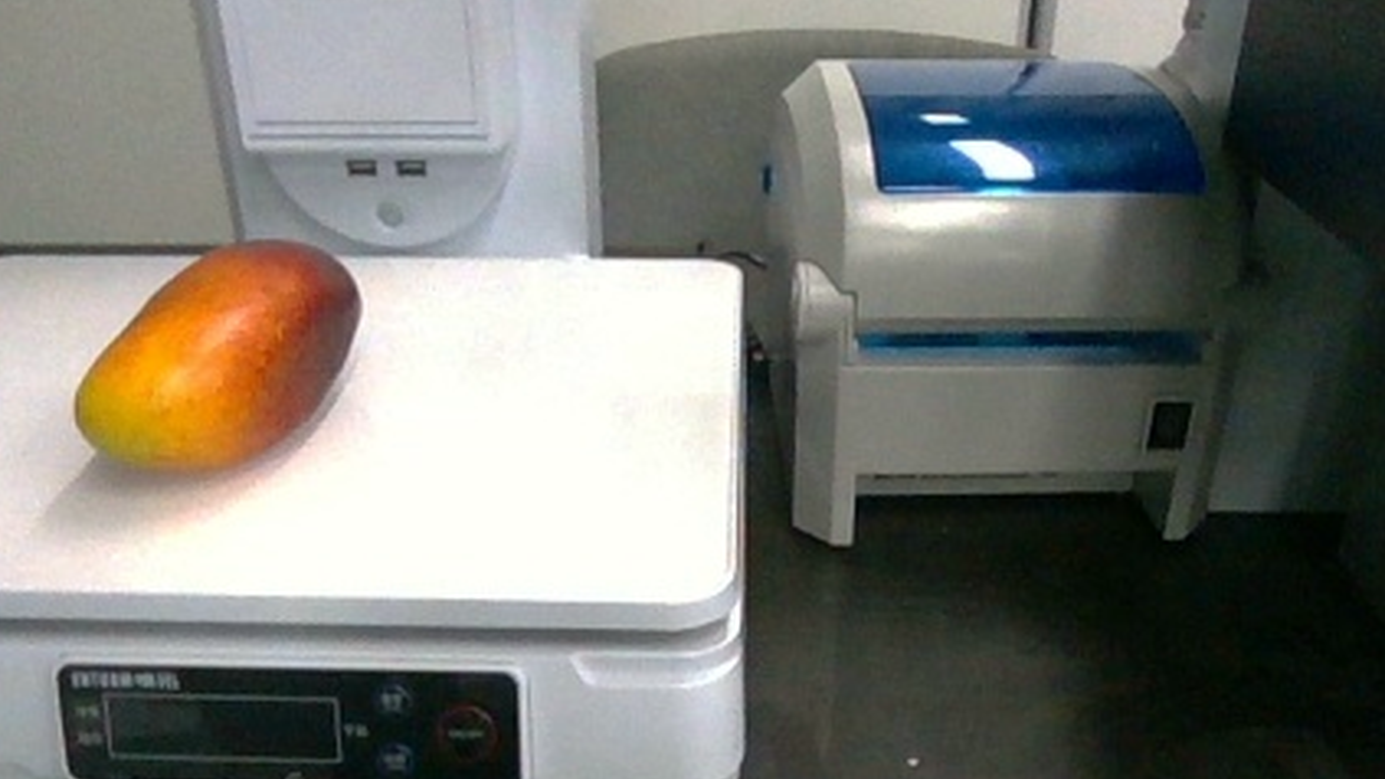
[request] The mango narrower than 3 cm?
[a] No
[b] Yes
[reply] [a] No
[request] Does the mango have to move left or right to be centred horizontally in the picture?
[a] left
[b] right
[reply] [b] right
